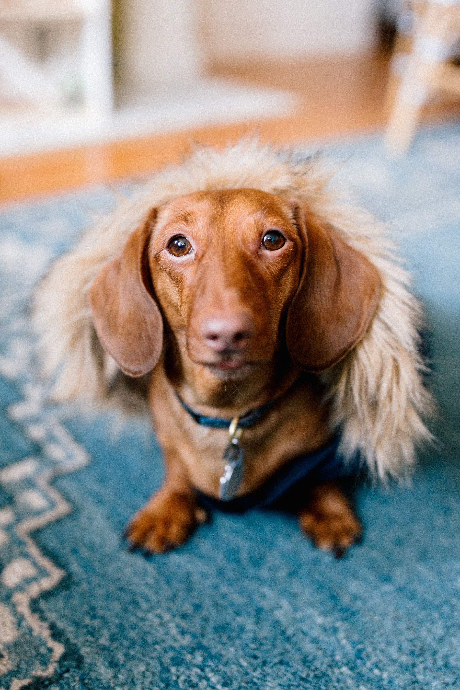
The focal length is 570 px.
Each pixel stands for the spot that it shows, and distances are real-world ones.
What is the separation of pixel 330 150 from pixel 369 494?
2.33 feet

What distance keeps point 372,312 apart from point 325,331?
0.28 feet

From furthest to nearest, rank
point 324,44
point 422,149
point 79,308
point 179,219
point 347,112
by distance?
point 324,44, point 347,112, point 422,149, point 79,308, point 179,219

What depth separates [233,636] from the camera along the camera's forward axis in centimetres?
93

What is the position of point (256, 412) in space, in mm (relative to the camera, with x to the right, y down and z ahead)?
(46, 119, 1008)

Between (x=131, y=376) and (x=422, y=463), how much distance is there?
697mm

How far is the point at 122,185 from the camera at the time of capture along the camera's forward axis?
121 centimetres

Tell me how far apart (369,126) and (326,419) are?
3.33m

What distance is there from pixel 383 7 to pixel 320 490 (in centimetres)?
873

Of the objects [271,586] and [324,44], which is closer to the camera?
[271,586]

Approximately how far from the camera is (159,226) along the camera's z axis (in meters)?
0.97

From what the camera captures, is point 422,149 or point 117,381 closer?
point 117,381

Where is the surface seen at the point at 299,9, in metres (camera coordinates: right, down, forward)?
(0.83, -3.99, 6.83)

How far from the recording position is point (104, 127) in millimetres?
3705

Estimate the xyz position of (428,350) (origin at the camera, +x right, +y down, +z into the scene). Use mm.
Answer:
(366, 11, 1055)

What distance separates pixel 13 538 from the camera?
1.08m

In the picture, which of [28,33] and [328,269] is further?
[28,33]

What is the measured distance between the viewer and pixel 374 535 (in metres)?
1.12

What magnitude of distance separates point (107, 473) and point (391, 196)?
2003 mm

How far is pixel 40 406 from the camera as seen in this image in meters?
1.44

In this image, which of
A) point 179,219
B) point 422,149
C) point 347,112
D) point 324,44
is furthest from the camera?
point 324,44

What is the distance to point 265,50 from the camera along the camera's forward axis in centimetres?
668

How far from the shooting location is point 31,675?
0.85 metres
